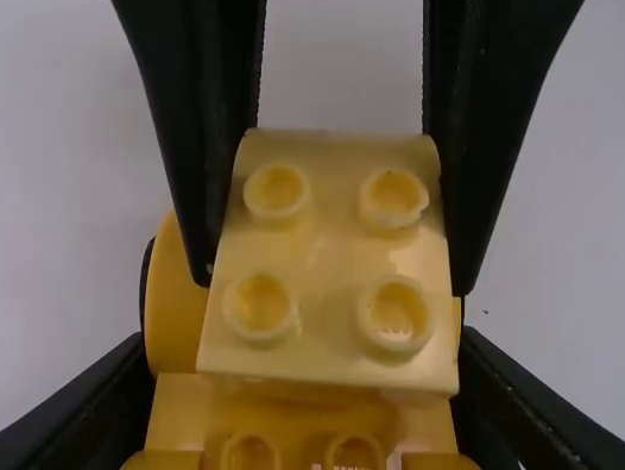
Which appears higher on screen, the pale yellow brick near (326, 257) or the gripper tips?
the pale yellow brick near (326, 257)
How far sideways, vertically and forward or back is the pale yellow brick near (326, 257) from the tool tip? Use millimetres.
3 millimeters right / 35 millimeters up / 16 millimeters back
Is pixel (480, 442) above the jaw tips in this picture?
no
